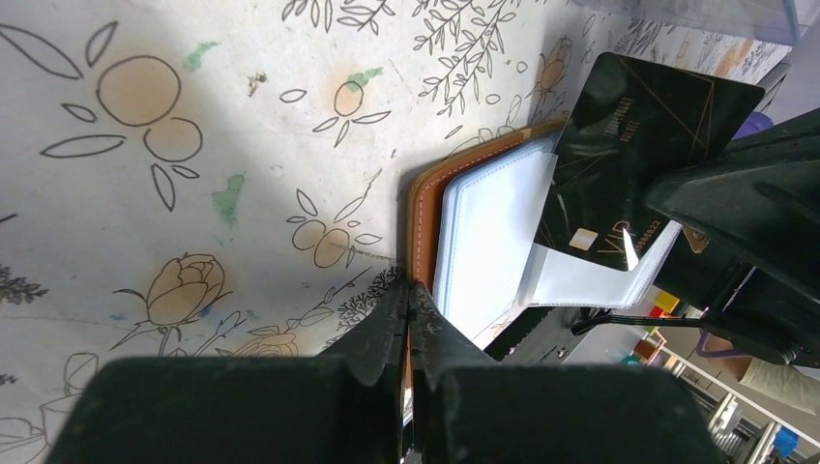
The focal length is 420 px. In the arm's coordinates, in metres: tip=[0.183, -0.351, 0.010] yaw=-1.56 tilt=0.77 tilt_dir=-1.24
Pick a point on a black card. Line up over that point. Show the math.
Black card: at (658, 115)
Going straight down, the gripper lands at: (400, 284)
Offset right in the image ≈ 0.088 m
Offset up in the image ≈ 0.052 m
Image right, in the arm's axes = (cos(yaw), sin(yaw)) = (cos(-1.56), sin(-1.56)) = (0.011, -1.000)
Image up, in the arm's axes = (-sin(yaw), cos(yaw)) = (1.000, 0.011)
Move = offset right * image right + offset up * image up = 0.088 * (0.011, -1.000) + 0.052 * (1.000, 0.011) = (0.053, -0.087) m
New position = tip + move = (0.183, -0.351) + (0.053, -0.087) = (0.236, -0.438) m
Distance to move = sqrt(0.053^2 + (-0.087)^2) = 0.102 m
Lined up already (within 0.02 m)? 0.102 >= 0.02, so no
